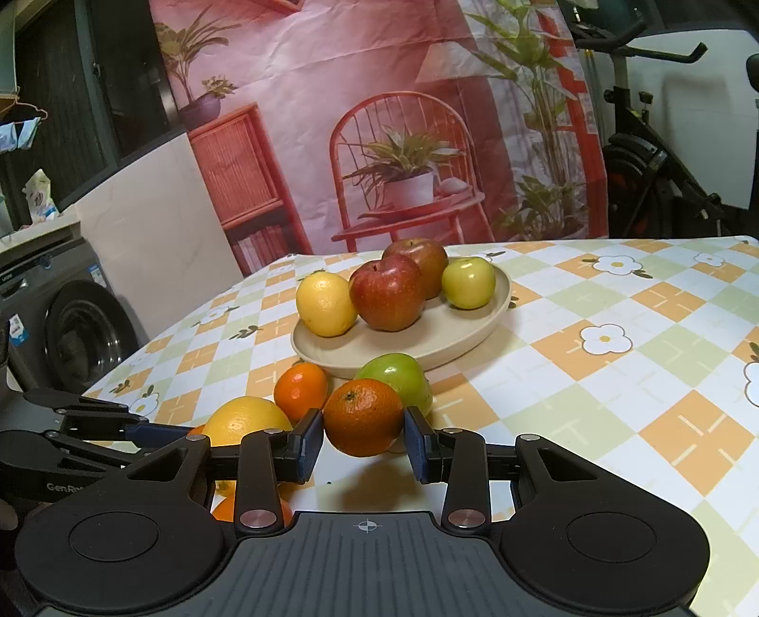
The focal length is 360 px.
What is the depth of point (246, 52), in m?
0.685
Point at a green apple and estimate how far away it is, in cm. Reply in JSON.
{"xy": [399, 371], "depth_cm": 18.5}
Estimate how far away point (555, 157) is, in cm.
90.0
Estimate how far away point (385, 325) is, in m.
0.284
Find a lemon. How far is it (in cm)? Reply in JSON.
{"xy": [322, 298], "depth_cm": 30.7}
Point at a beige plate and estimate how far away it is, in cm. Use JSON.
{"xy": [444, 332], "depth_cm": 27.8}
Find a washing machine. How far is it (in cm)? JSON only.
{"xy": [72, 332], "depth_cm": 101.5}
